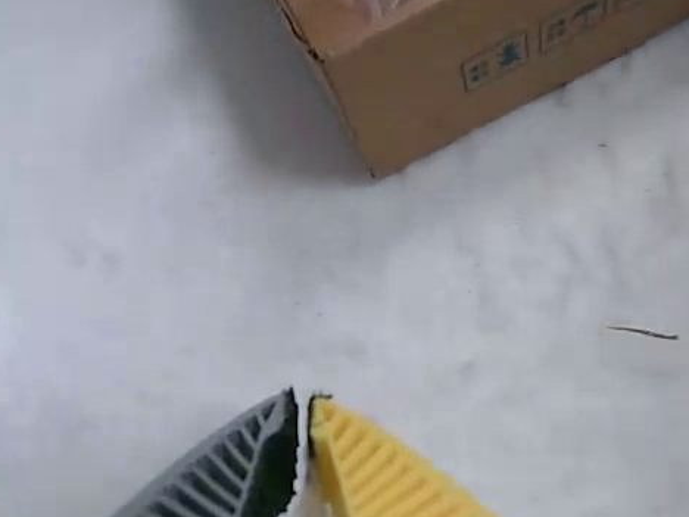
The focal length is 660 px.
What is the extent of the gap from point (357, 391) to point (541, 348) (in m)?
0.047

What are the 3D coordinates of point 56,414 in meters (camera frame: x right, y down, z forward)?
(-0.085, 0.046, 0.194)

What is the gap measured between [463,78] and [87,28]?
0.551 feet

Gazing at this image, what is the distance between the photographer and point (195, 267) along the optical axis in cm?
20.1

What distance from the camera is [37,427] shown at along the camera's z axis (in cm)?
19.4

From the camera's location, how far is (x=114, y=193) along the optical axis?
0.224m

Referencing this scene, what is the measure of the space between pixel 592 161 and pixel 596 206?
14 mm

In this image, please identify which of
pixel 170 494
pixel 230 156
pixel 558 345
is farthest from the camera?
pixel 230 156

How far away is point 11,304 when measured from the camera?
0.218 m

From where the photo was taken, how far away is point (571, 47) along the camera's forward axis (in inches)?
6.88

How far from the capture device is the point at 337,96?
0.520 feet

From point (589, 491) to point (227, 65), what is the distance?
0.573ft

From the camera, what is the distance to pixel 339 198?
0.196 meters

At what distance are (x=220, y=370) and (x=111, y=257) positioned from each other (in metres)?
0.059

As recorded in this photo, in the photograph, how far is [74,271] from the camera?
8.47 inches

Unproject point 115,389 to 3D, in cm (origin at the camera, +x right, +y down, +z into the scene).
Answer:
(-6.7, 3.8, 19.1)

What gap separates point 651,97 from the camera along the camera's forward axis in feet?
0.587

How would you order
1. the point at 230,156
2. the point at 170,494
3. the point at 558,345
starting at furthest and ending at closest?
the point at 230,156 → the point at 558,345 → the point at 170,494

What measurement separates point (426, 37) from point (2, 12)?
0.220 meters

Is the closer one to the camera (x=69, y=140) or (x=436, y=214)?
(x=436, y=214)

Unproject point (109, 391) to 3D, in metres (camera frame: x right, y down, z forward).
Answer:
(-0.068, 0.039, 0.192)
